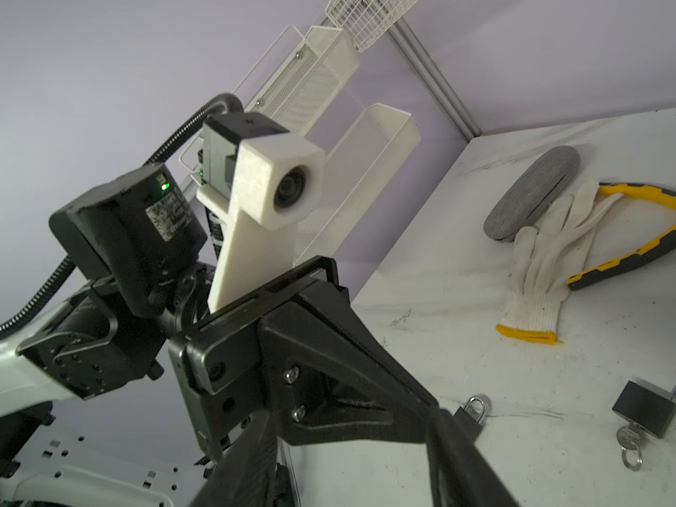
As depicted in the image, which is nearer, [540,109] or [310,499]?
[310,499]

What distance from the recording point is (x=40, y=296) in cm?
22.7

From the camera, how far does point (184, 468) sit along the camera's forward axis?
433 mm

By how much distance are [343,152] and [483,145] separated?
301 millimetres

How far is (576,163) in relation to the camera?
43.8cm

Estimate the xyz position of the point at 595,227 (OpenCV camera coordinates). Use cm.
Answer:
(30.8, -3.0, 38.1)

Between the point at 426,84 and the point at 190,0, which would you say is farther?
the point at 426,84

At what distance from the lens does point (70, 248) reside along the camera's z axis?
0.195m

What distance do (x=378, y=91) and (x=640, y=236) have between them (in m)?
0.529

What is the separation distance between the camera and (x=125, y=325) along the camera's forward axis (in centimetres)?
21.8

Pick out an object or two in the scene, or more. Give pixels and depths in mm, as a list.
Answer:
- open padlock (649, 410): 256 mm
- key (628, 436): 261 mm

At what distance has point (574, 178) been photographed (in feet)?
1.472

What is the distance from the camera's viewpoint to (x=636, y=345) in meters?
0.293

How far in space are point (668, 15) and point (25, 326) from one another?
0.682 meters

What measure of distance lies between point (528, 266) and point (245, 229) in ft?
1.289

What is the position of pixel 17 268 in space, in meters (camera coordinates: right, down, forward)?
(-0.542, 0.023, 0.574)

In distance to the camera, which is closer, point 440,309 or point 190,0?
point 440,309

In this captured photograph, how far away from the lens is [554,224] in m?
0.421
